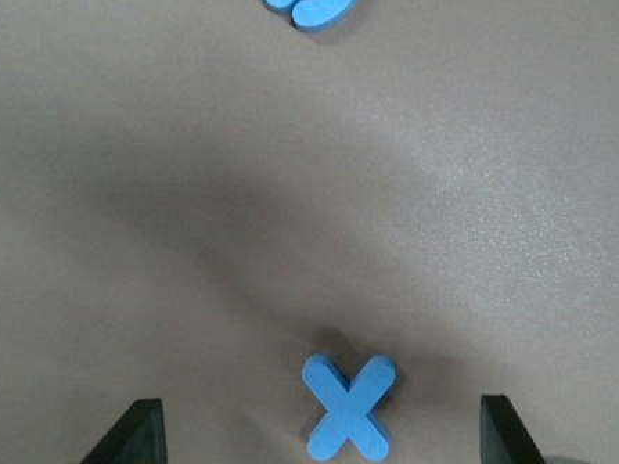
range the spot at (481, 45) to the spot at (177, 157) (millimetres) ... 101
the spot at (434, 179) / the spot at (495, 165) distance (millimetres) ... 20
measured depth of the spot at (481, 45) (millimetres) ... 160
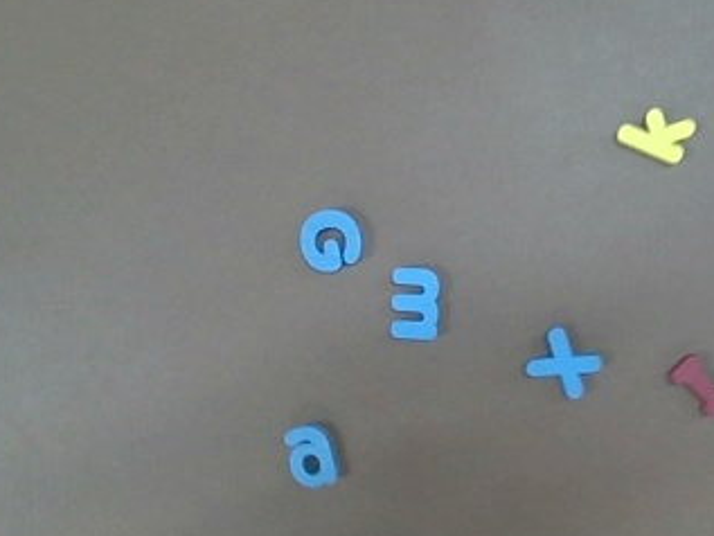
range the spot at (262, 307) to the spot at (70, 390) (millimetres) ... 119
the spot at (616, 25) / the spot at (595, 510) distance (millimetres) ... 245
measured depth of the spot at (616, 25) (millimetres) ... 421
